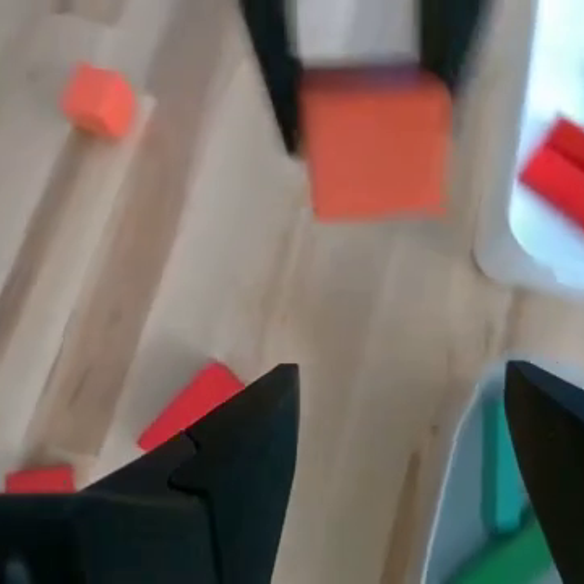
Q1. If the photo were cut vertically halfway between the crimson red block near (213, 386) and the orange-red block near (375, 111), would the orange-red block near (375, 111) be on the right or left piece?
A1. right

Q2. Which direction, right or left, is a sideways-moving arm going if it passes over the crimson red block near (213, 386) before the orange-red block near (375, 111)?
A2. right

